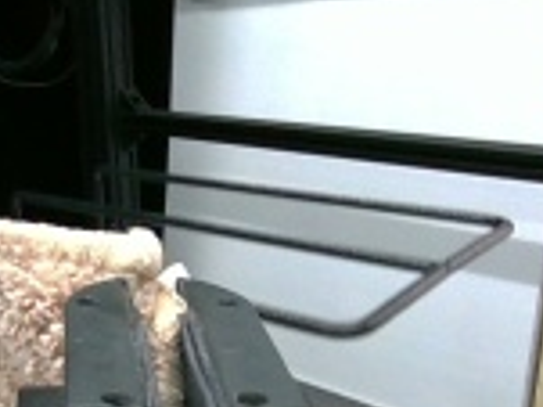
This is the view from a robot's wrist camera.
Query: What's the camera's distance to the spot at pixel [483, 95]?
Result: 4.6 feet
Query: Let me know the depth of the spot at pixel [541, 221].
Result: 4.6 feet
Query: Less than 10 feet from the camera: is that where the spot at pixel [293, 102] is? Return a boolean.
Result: true
